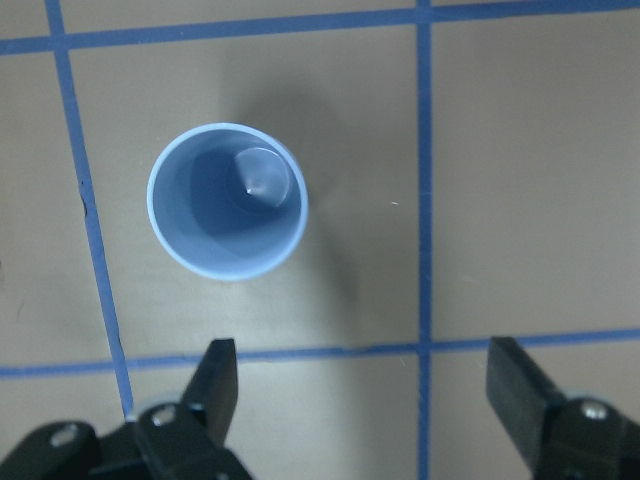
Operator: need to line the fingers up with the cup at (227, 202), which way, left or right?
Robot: Left.
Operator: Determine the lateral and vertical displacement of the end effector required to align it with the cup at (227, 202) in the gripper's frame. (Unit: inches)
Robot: 3.4 in to the left, then 1.1 in up.
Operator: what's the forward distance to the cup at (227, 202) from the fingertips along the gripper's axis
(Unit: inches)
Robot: 6.8 in.
